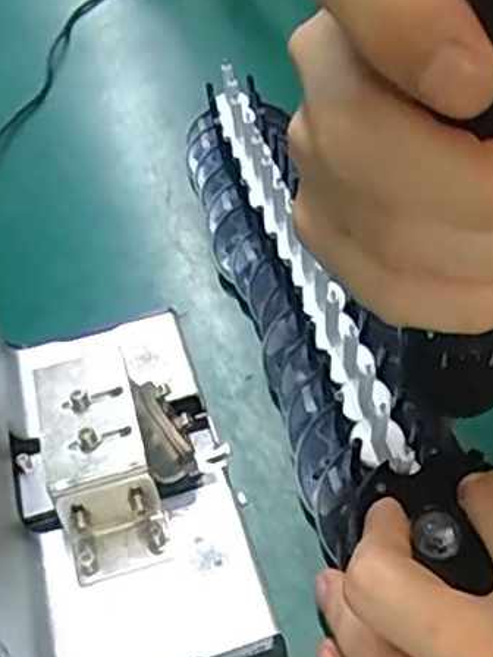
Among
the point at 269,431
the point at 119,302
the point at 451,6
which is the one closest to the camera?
the point at 451,6

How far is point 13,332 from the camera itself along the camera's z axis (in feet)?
1.236

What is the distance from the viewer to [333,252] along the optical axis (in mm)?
211

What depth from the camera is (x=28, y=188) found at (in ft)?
1.529

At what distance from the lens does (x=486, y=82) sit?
0.470 ft

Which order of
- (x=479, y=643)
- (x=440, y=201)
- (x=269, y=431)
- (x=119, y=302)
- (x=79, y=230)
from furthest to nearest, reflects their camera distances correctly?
1. (x=79, y=230)
2. (x=119, y=302)
3. (x=269, y=431)
4. (x=479, y=643)
5. (x=440, y=201)

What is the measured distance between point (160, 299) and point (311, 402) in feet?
0.337

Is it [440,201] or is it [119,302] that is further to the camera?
[119,302]

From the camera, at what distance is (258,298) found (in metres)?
0.376

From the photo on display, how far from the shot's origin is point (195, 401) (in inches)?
10.07

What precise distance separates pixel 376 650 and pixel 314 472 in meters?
0.091

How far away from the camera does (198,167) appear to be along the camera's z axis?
0.454 metres

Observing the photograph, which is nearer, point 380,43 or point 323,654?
point 380,43

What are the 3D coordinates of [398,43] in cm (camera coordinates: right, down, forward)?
(2.6, -4.9, 14.2)

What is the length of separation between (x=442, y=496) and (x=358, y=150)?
145 mm

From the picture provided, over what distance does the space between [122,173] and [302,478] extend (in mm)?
229

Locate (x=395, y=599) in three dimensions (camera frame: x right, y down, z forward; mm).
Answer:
(38, 69, 207)

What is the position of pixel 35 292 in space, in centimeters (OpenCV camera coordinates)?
(-9.8, -1.6, 40.3)

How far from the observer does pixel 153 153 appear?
473 mm

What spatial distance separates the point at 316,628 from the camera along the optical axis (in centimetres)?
27.7

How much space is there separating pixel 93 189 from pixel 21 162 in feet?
0.175

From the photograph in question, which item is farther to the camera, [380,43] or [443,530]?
[443,530]

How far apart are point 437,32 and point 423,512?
0.567ft
